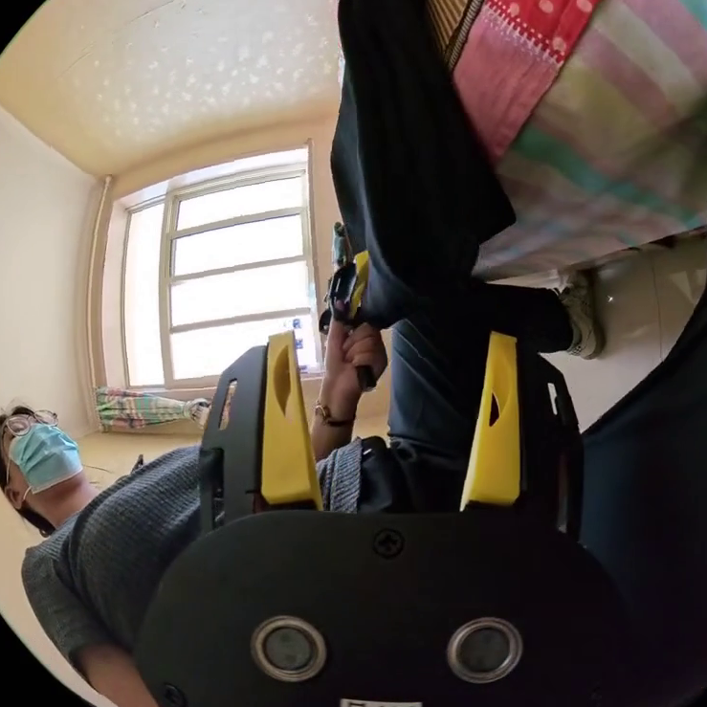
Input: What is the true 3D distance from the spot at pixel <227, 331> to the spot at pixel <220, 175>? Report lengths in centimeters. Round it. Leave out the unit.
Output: 141
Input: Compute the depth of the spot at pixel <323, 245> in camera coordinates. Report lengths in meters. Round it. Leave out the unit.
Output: 1.82
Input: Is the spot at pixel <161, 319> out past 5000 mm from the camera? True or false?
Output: false
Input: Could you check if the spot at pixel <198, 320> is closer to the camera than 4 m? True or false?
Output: true
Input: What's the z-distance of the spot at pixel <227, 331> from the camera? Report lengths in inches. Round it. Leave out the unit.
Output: 84
